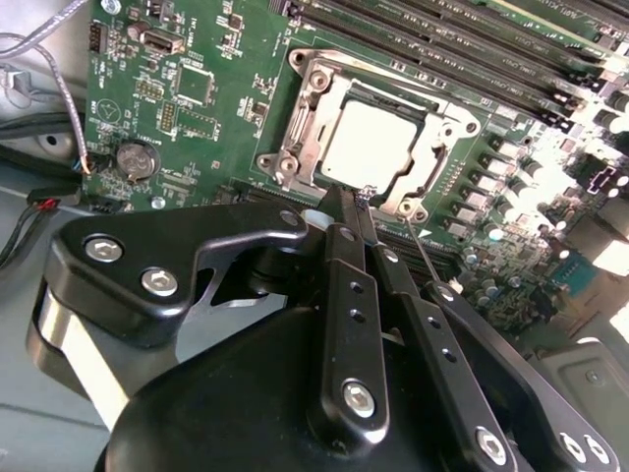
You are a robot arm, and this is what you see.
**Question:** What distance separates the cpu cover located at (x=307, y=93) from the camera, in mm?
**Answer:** 189 mm

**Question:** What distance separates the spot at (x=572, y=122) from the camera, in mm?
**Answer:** 181 mm

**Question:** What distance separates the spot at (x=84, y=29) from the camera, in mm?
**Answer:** 191 mm

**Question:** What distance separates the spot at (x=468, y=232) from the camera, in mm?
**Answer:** 233 mm

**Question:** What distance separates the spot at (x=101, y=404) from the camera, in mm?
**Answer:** 67 mm

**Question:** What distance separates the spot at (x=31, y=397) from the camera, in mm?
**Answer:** 133 mm

